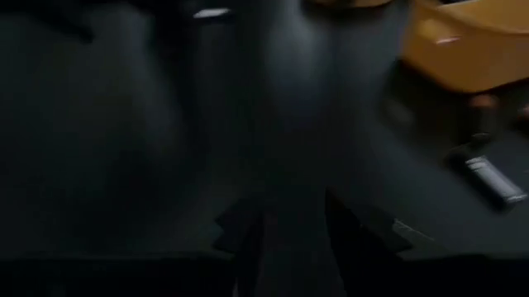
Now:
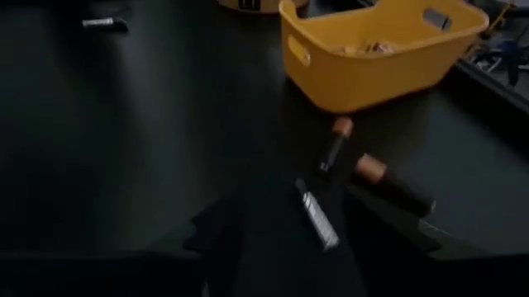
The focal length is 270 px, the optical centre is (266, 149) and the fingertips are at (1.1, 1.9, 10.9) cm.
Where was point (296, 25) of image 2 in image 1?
[443, 9]
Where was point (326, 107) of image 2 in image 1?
[459, 86]
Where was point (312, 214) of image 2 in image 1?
[486, 174]
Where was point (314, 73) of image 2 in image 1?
[455, 54]
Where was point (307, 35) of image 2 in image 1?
[462, 18]
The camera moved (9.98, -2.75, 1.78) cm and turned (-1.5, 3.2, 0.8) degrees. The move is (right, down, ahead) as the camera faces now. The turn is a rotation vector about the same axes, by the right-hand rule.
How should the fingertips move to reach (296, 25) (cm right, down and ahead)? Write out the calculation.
In image 1: (443, 9)
Lens distortion: small
Without the rotation = (443, 9) rotated by (1.5, -3.2, -0.8) degrees = (422, 3)
Disparity in x = 422 - 296 = 126 px
Pixels from centre = 422 - 266 = 156 px
Depth = (focal length * move right - pixels from centre * move ahead) / disparity = (270 * 9.98 - 156 * 1.78) / 126 = (2694.6 - 277.68) / 126 = 2416.92 / 126 = 19.2 cm
Right of the camera = (x - centre x) * depth / focal length = (296 - 266) * 19.2 / 270 = 2.1 cm
Down from the camera = (y - centre y) * depth / focal length = (25 - 149) * 19.2 / 270 = -8.8 cm
Offset = (right, down, depth) - fingertips = (2.1, -8.8, 19.2) - (1.1, 1.9, 10.9) = (1.0, -10.7, 8.3) cm
Between the fingers? no
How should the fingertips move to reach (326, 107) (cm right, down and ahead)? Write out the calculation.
In image 1: (459, 86)
Lens distortion: small
Without the rotation = (459, 86) rotated by (1.5, -3.2, -0.8) degrees = (437, 78)
Disparity in x = 437 - 326 = 111 px
Pixels from centre = 437 - 266 = 171 px
Depth = (focal length * move right - pixels from centre * move ahead) / disparity = (270 * 9.98 - 171 * 1.78) / 111 = (2694.6 - 304.38) / 111 = 2390.22 / 111 = 21.5 cm
Right of the camera = (x - centre x) * depth / focal length = (326 - 266) * 21.5 / 270 = 4.8 cm
Down from the camera = (y - centre y) * depth / focal length = (107 - 149) * 21.5 / 270 = -3.3 cm
Offset = (right, down, depth) - fingertips = (4.8, -3.3, 21.5) - (1.1, 1.9, 10.9) = (3.7, -5.2, 10.6) cm
Between the fingers? no
